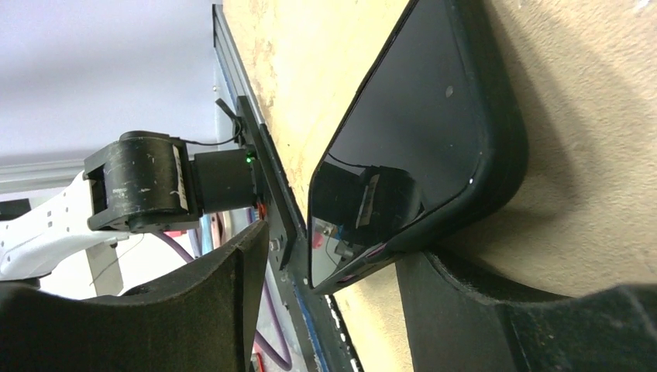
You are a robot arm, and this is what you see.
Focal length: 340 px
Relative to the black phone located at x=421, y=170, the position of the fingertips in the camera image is lower.
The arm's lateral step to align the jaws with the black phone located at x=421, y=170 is 2.7 cm right.
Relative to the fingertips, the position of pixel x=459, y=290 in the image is lower.
